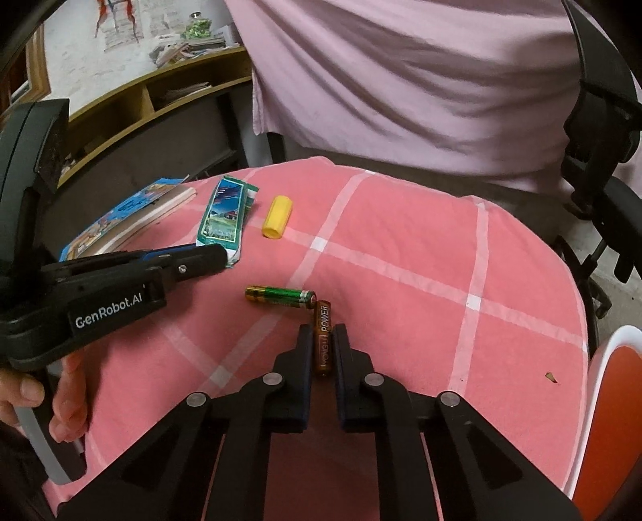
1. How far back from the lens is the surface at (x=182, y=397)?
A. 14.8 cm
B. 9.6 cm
B.
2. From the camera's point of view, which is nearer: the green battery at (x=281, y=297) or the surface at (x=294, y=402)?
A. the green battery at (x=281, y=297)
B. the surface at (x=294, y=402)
B.
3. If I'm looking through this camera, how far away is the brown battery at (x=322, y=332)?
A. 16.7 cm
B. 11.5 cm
B.
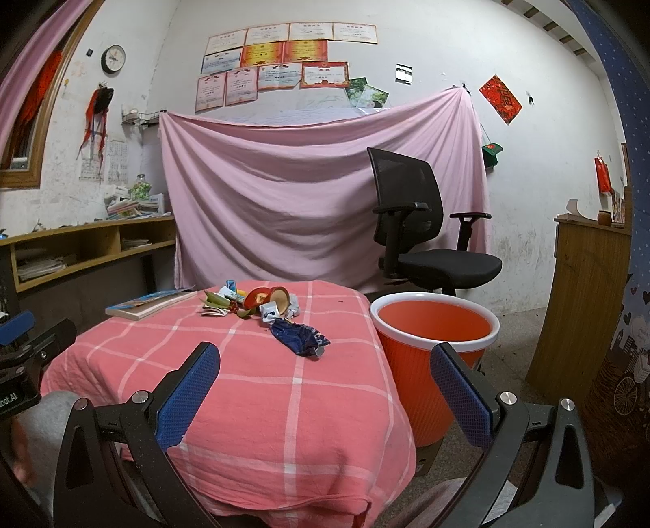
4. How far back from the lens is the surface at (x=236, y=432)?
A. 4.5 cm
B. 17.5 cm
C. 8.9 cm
B.
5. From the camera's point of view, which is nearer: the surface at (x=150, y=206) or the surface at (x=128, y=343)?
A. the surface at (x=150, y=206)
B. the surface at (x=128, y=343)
B.
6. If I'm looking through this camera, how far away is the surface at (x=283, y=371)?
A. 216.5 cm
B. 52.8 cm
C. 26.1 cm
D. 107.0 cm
C.
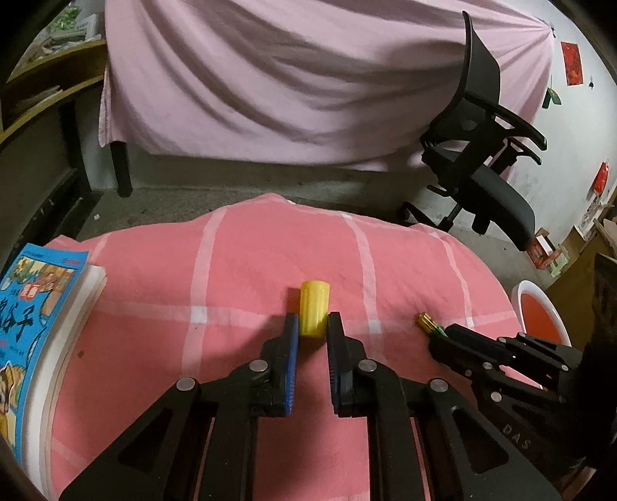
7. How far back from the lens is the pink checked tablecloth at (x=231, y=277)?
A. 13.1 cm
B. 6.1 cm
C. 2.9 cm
A.
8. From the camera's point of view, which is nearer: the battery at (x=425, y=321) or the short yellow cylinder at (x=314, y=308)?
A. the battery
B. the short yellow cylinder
B.
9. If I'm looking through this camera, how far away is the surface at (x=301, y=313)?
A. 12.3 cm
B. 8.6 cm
A.
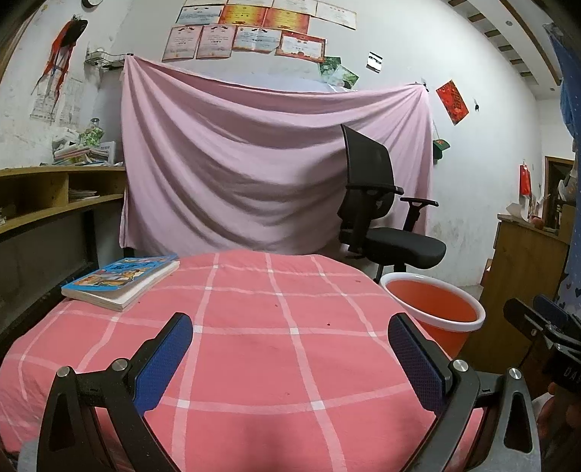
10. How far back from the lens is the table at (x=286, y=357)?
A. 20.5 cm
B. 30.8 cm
A.
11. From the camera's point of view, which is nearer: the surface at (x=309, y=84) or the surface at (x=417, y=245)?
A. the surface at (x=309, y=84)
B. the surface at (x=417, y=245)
B.
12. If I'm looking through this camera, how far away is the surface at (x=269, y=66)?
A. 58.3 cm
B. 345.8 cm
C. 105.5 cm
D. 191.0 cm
C.
